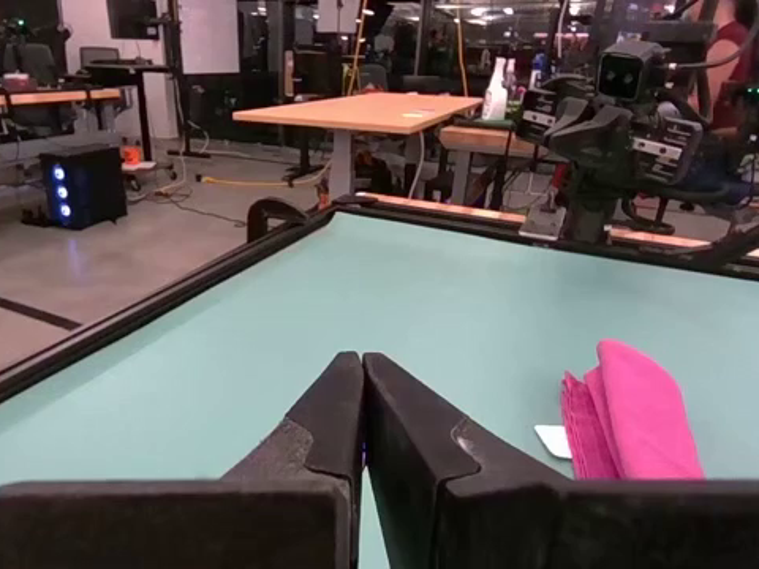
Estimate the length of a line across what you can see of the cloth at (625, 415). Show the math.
True size ≈ 8.4 cm
Edges: (567, 429), (683, 402)
Size in pixels = sqrt((683 - 567)^2 + (429 - 402)^2) = 119 px
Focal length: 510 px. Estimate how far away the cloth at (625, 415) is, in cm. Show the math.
Distance = focal length * true size / size in pixels = 510 * 8.4 / 119 = 36.0 cm
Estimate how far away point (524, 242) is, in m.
0.76
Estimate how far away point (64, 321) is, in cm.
200.3
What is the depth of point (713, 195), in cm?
228.9
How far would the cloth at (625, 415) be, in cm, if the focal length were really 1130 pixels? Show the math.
Distance = focal length * true size / size in pixels = 1130 * 8.4 / 119 = 79.8 cm
